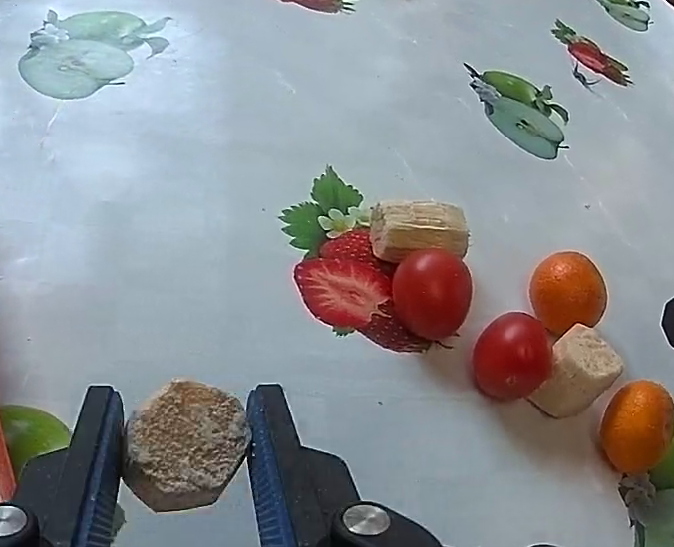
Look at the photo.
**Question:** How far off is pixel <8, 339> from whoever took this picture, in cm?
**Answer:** 18.5

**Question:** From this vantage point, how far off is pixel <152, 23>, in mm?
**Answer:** 328

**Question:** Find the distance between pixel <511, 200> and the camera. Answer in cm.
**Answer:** 31.1

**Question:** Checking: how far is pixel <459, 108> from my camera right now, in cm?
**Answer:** 35.4

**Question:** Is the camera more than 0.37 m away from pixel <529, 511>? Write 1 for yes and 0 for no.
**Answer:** 0

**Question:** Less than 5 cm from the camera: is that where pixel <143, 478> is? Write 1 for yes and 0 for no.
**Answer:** 0

